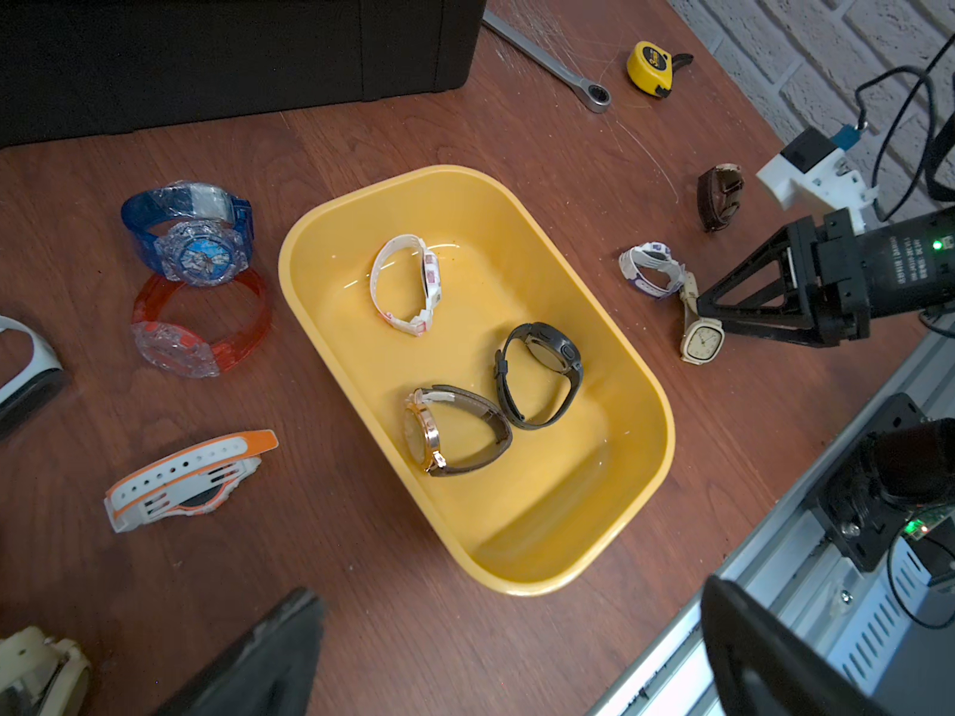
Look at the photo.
**Question:** Do you know how far the fingertips are from the label at pixel (909, 257) (m)?
**Answer:** 0.319 metres

**Question:** Do you know how far the fingertips are from the black watch at pixel (551, 346) (m)?
**Answer:** 0.200 metres

**Question:** Do you know how far the fingertips are from the blue watch at pixel (200, 255) (m)?
**Answer:** 0.250 metres

